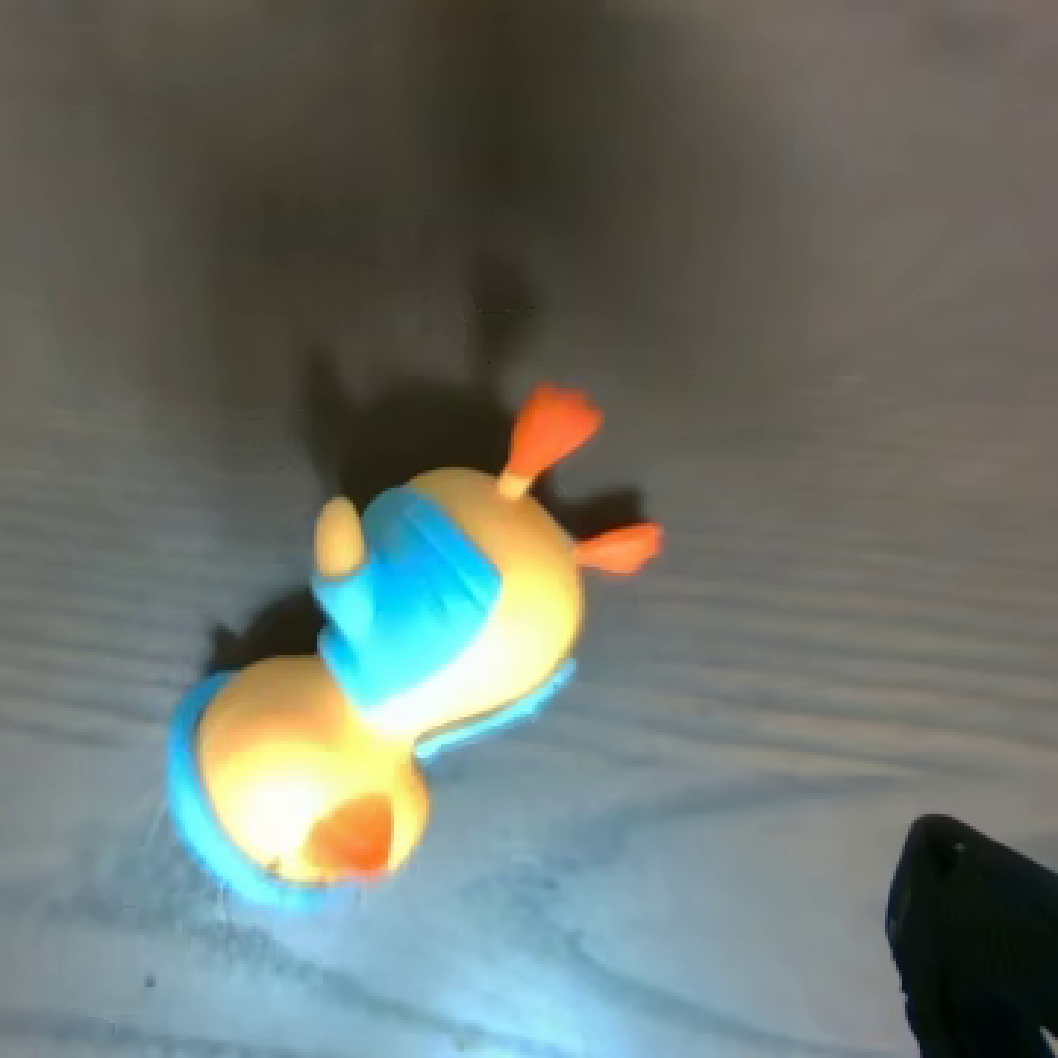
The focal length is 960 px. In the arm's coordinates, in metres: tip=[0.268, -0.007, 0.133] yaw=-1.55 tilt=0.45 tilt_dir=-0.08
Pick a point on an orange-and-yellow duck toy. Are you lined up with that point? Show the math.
Orange-and-yellow duck toy: pixel (310, 736)
Going straight down, the gripper lands at: (400, 701)
Error right in the picture ~ -0.018 m
Error up in the picture ~ -0.008 m
Picture right, in the arm's axes = (cos(yaw), sin(yaw)) = (cos(-1.55), sin(-1.55)) = (0.021, -1.000)
Picture up, in the arm's axes = (-sin(yaw), cos(yaw)) = (1.000, 0.021)
Move = error right * picture right + error up * picture up = -0.018 * (0.021, -1.000) + (-0.008) * (1.000, 0.021) = (-0.008, 0.018) m
Target = tip + move = (0.268, -0.007) + (-0.008, 0.018) = (0.260, 0.011) m
Length of the move = sqrt((-0.008)**2 + 0.018**2) = 0.01970 m
Lined up (within 0.02 m)? 0.01970 < 0.02, so yes
